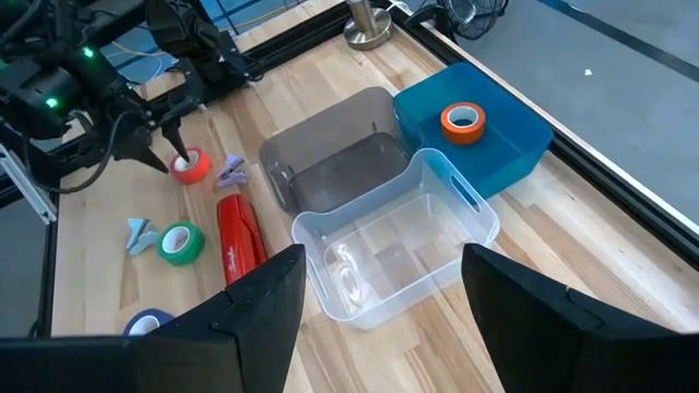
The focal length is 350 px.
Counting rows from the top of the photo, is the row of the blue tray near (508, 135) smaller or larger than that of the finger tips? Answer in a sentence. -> The row number is smaller for the blue tray near (508, 135).
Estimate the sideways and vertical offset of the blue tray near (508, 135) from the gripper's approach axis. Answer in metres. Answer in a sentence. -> The in-plane displacement from the gripper axis to the blue tray near (508, 135) amounts to 0.201 metres right and 0.038 metres down.
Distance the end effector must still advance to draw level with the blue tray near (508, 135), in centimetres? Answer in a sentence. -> In the gripper's forward direction, the gap from the tips to the blue tray near (508, 135) measures 39.3 centimetres.
